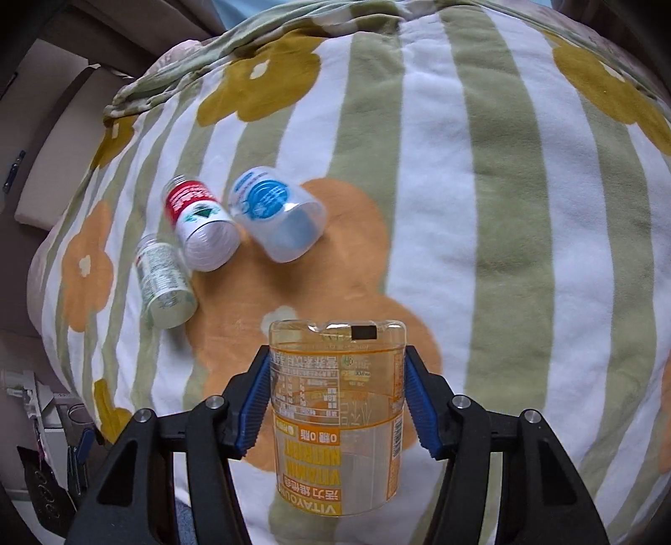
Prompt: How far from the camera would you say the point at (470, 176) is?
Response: Along the camera's viewing axis, the point at (470, 176) is 0.190m out.

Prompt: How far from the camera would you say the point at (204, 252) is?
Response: Along the camera's viewing axis, the point at (204, 252) is 0.235m out.

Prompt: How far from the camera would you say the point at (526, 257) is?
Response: Along the camera's viewing axis, the point at (526, 257) is 0.168m out.

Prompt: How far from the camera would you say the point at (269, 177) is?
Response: Along the camera's viewing axis, the point at (269, 177) is 0.207m out.

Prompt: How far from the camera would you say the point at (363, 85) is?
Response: Along the camera's viewing axis, the point at (363, 85) is 0.241m out.

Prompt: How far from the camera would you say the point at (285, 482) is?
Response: Along the camera's viewing axis, the point at (285, 482) is 0.090m out.

